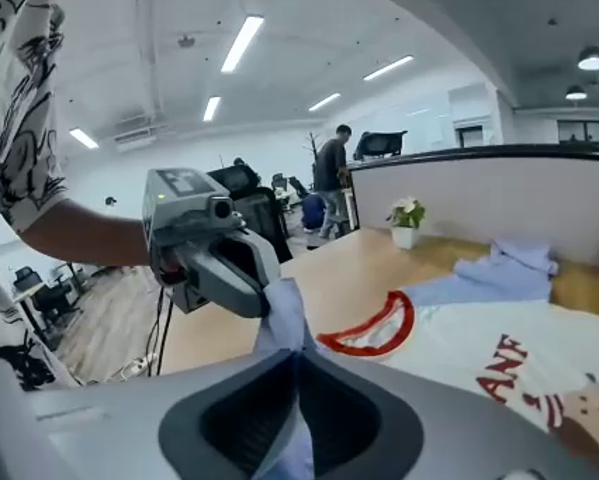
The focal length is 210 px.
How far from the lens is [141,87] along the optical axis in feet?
9.99

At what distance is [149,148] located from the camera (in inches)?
172.48

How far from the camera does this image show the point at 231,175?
3.550 ft

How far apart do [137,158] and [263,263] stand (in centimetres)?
599.7

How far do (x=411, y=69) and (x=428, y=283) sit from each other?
18.762ft

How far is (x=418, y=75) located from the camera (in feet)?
12.42

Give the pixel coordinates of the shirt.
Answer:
[553, 358]

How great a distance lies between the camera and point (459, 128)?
3.74m

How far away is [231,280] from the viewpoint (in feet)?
0.48

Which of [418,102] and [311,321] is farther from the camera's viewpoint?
[418,102]

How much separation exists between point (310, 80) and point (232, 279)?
243.36 inches

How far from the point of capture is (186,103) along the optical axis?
169.67 inches

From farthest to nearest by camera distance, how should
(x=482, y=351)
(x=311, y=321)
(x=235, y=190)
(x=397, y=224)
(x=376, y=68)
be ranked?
(x=376, y=68), (x=235, y=190), (x=397, y=224), (x=311, y=321), (x=482, y=351)

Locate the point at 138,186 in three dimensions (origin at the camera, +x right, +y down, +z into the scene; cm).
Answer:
(-379.8, -128.8, 426.9)

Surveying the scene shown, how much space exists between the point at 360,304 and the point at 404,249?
28.1 cm

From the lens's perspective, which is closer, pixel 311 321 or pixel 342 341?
pixel 342 341

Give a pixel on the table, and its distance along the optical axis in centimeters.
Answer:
[342, 265], 58.3 centimeters

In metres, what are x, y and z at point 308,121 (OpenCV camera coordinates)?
(0.277, -3.601, 6.031)

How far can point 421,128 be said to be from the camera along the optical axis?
427.3cm
